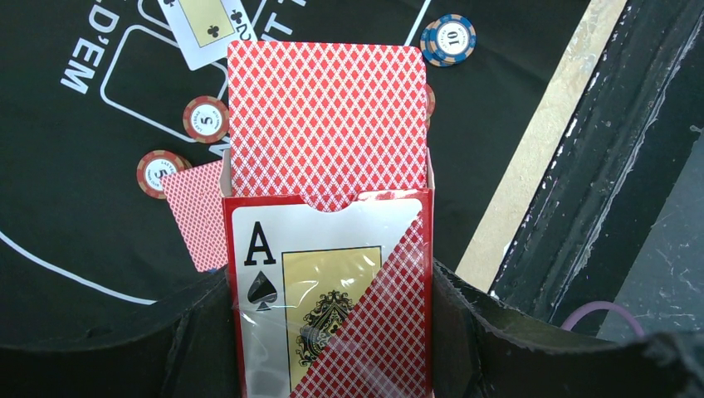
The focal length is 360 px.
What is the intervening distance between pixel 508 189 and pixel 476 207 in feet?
0.109

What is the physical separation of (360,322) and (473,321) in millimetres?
43

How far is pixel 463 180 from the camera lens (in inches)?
12.64

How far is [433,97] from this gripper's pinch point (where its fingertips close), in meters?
0.212

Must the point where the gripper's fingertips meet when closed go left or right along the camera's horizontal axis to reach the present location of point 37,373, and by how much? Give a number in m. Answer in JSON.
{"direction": "left", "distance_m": 0.020}

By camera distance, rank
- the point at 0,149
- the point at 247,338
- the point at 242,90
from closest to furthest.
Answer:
the point at 247,338 → the point at 242,90 → the point at 0,149

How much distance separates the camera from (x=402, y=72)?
11.6 centimetres

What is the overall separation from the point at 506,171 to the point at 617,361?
313 millimetres

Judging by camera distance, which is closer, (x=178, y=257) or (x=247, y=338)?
(x=247, y=338)

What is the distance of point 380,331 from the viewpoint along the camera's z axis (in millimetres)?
114

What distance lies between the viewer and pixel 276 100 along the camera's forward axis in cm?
11.0

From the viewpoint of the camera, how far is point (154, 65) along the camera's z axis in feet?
0.984

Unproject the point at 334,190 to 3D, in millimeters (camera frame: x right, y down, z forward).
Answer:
(-7, -4, 113)

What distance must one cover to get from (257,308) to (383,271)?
41 millimetres

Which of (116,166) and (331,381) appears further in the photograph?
(116,166)

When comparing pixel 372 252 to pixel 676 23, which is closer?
pixel 372 252

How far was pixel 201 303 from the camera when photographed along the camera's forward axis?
0.083 m

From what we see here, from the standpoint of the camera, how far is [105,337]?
0.065 meters

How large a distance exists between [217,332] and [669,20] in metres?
0.435

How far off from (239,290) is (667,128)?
1.291ft

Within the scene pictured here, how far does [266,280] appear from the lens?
0.107m

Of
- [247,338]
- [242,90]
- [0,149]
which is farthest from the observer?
[0,149]

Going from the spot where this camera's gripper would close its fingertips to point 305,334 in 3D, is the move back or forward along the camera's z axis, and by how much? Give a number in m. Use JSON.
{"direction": "back", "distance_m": 0.038}

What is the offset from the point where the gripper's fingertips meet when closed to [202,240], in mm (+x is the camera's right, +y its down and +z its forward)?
(-125, 9, 156)

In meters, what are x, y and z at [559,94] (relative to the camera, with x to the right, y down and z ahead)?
(0.183, -0.097, 0.319)

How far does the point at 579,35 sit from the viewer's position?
31.6cm

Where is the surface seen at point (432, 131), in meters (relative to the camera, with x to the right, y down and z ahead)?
(0.067, -0.063, 0.316)
